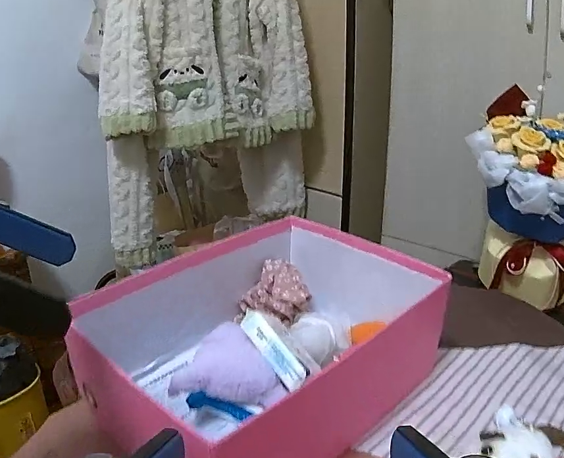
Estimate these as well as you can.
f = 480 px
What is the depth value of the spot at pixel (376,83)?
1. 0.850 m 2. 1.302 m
2
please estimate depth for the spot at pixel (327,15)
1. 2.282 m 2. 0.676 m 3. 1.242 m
3
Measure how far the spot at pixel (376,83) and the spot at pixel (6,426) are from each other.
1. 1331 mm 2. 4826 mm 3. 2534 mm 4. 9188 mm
1
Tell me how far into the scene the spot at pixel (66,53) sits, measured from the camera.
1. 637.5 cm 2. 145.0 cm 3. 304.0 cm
2
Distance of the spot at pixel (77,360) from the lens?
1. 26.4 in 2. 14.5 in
2
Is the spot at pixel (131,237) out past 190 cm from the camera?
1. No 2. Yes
1
